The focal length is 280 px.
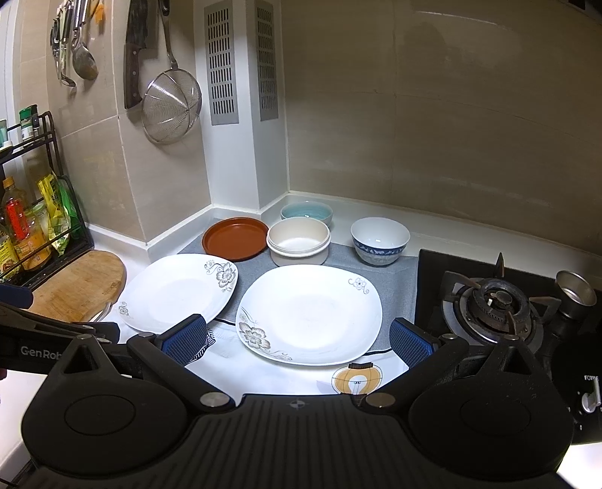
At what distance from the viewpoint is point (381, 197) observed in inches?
24.16

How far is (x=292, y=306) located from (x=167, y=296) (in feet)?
0.754

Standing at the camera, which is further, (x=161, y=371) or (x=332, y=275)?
(x=332, y=275)

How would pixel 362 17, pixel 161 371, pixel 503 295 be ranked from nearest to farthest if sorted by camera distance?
pixel 161 371
pixel 503 295
pixel 362 17

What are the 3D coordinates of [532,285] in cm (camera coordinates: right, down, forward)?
(43.8, 5.1, 39.1)

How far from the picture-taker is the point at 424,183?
54.9 centimetres

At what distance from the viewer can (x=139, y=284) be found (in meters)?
0.481

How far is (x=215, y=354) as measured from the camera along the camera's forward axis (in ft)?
1.217

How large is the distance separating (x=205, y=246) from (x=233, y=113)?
28.2cm

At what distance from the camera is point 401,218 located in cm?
60.6

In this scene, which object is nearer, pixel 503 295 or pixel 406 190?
pixel 503 295

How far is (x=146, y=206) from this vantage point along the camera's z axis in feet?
1.576

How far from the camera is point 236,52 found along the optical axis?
43.9 cm

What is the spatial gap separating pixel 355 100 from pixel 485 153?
0.290 metres

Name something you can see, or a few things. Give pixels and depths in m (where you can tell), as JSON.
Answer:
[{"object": "teal bowl", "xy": [307, 213]}, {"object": "blue-patterned white bowl", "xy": [380, 241]}, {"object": "brown dish", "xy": [235, 239], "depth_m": 0.610}, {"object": "gas stove", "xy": [497, 301], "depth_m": 0.331}, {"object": "strainer", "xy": [169, 107], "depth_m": 0.430}]

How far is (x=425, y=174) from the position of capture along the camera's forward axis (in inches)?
21.22

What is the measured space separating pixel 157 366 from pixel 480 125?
61.1cm

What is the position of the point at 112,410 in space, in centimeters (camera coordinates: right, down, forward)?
(-4.0, 3.3, 4.7)
